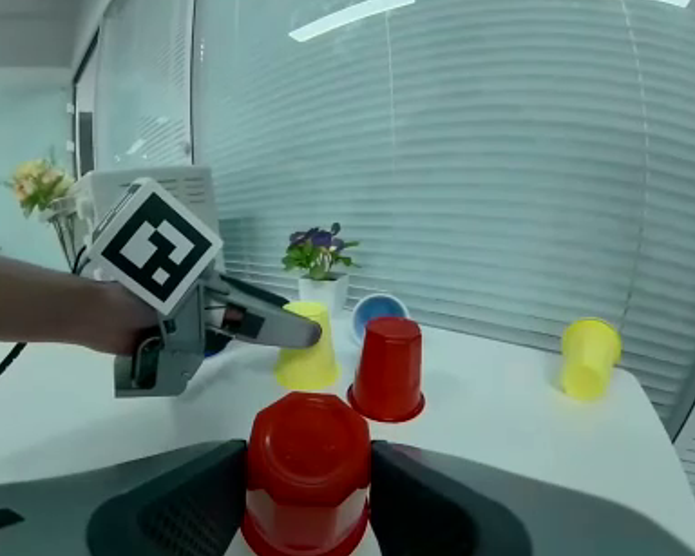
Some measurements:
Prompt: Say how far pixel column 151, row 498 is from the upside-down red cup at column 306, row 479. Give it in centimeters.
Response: Roughly 4.8 cm in a straight line.

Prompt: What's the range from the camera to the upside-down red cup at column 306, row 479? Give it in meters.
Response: It's roughly 0.073 m from the lens.

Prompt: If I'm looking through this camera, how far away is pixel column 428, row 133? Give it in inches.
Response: I'd say 15.5 in.

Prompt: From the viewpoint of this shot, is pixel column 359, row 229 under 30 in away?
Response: Yes

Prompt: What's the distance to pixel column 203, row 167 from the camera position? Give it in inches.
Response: Close to 19.7 in.

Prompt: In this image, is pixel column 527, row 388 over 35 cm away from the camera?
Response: No

